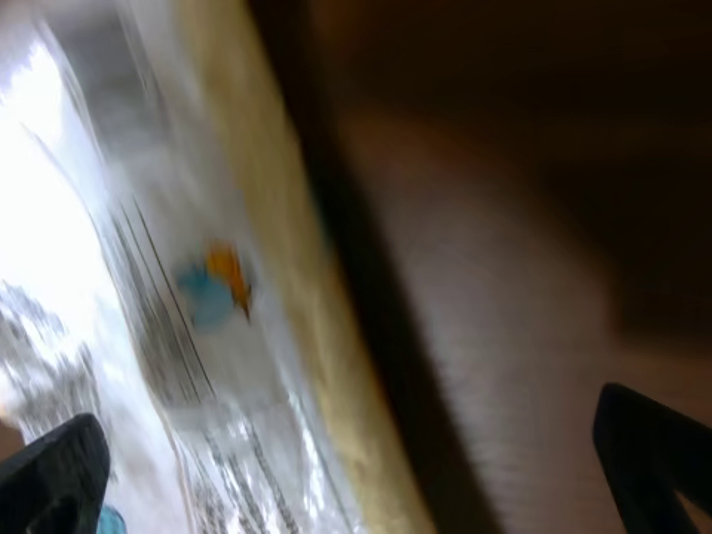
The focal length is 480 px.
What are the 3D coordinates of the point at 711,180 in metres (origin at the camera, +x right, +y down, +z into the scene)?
(0.075, -0.018, 0.104)

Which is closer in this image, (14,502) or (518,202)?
(14,502)

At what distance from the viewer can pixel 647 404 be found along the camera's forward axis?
8.5 cm

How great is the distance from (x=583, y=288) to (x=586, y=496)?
0.195 feet

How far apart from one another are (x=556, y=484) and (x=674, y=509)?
0.05m

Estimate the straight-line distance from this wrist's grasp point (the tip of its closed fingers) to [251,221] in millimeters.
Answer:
53

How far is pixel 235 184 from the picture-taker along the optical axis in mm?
113

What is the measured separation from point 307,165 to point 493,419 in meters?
0.08

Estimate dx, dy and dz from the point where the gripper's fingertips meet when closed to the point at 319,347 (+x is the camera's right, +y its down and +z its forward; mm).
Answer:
(-4, -15, 24)

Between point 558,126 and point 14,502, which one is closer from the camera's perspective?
point 14,502

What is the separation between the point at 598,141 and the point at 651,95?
0.042 ft

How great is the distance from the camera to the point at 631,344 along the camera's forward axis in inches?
4.64

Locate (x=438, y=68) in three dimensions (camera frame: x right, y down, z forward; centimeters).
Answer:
(1.9, -4.5, 11.0)

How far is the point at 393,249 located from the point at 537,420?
0.06 m

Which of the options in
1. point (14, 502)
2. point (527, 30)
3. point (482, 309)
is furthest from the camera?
point (482, 309)

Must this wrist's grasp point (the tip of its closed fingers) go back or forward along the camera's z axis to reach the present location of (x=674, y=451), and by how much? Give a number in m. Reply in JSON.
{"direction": "back", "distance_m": 0.019}

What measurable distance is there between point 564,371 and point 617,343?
0.01m

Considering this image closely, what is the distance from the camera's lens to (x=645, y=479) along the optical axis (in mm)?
84

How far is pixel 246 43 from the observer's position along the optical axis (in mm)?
110

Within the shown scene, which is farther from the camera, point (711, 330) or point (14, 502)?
point (711, 330)

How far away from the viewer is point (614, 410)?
0.09m

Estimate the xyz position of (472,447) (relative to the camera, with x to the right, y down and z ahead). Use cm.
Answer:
(3.3, 5.1, 13.7)

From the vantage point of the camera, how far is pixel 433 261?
12.4 cm

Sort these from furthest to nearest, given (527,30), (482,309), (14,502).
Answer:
(482,309) → (527,30) → (14,502)

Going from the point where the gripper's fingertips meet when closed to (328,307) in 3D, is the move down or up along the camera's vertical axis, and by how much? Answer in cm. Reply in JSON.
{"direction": "up", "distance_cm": 2.4}

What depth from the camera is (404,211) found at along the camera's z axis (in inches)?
4.80

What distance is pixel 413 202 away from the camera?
0.396ft
